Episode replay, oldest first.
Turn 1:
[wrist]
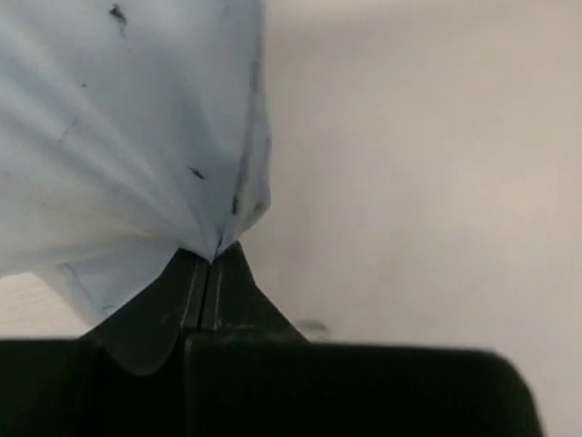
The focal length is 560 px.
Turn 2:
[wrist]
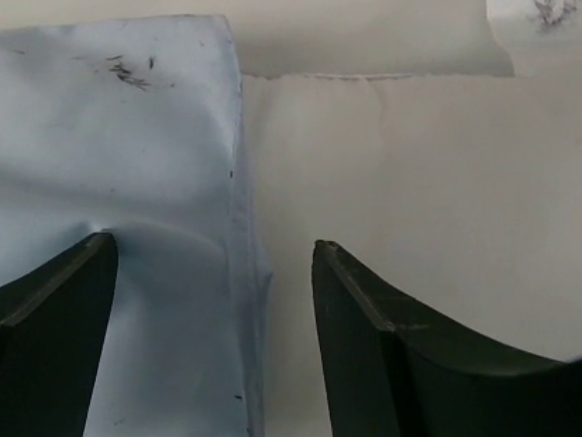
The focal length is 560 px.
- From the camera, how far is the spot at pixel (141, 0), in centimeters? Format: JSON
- {"estimate_cm": 33.6}
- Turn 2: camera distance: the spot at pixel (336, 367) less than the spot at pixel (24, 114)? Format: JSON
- {"estimate": true}
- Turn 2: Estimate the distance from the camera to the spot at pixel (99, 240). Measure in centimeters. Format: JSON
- {"estimate_cm": 13.6}
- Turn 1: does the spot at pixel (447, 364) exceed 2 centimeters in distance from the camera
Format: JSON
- {"estimate": true}
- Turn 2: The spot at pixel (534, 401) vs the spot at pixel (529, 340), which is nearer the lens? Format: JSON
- {"estimate": "spot at pixel (534, 401)"}
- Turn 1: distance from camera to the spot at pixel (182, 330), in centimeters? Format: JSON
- {"estimate_cm": 8.3}
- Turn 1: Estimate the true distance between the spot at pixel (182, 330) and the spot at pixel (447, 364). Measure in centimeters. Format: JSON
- {"estimate_cm": 5.5}
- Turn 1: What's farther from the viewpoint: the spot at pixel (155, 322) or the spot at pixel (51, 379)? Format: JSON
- {"estimate": "spot at pixel (155, 322)"}
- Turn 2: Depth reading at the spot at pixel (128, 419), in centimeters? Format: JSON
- {"estimate_cm": 15.0}
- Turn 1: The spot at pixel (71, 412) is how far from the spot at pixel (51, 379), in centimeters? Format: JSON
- {"estimate_cm": 0.5}
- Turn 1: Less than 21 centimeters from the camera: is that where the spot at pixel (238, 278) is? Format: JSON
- {"estimate": true}
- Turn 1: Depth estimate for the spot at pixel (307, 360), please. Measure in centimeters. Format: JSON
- {"estimate_cm": 3.4}
